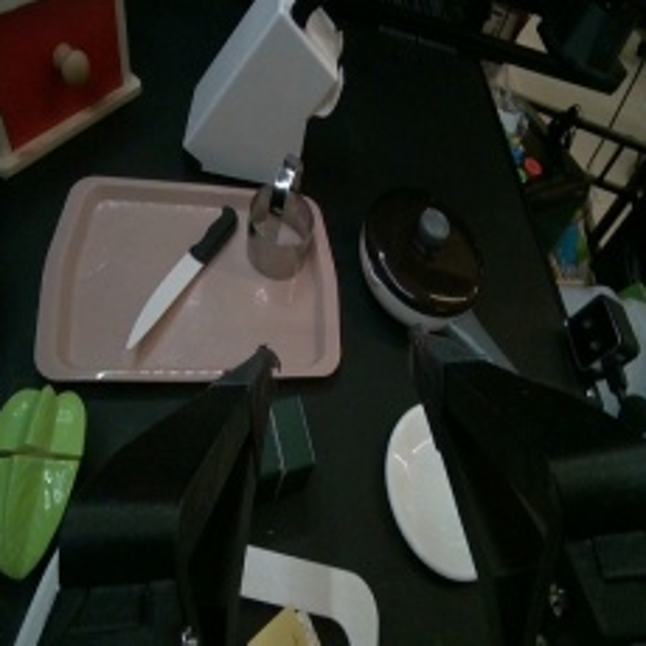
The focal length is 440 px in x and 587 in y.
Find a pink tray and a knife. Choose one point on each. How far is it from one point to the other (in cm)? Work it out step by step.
Pink tray: pixel (116, 240), depth ≈ 37.3 cm
Knife: pixel (217, 234), depth ≈ 38.7 cm
Gap in the image plane ≈ 8.3 cm
Depth gap = 38.7 − 37.3 = 1.4 cm
Distance = √(gap in the image plane² + depth gap²) = √(8.3² + 1.4²) = 8.4 cm
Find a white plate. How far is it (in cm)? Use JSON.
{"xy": [422, 501], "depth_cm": 32.3}
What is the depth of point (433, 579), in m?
0.306
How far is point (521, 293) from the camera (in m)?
0.464
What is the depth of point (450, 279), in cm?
38.3
